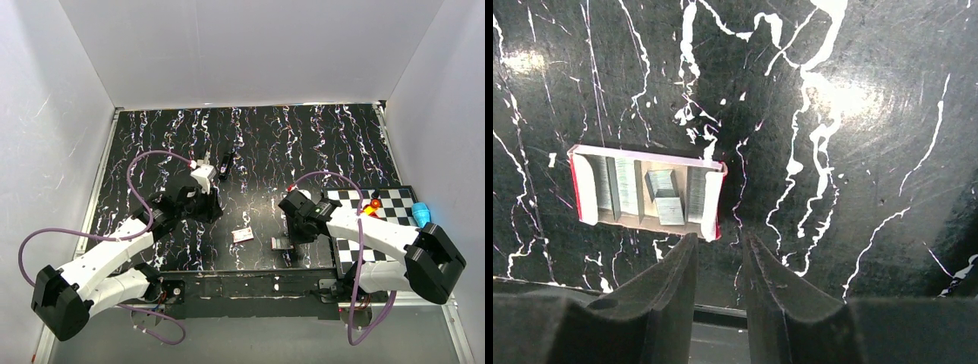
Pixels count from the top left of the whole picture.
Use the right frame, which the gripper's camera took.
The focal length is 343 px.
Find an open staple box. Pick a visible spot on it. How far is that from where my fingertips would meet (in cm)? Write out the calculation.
Where the fingertips would meet: at (719, 242), depth ≈ 14.9 cm
Open staple box: at (646, 196), depth ≈ 16.9 cm
Forward = object depth − fingertip depth = 16.9 − 14.9 = 2.0 cm
Right of the fingertips ≈ -3.6 cm
Down from the fingertips ≈ -2.0 cm
Total distance = √(forward² + right² + down²) = √(2.0² + (-3.6)² + (-2.0)²) = 4.6 cm
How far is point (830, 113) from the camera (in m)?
0.140
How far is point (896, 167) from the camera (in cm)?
15.0
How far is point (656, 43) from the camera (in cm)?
13.1
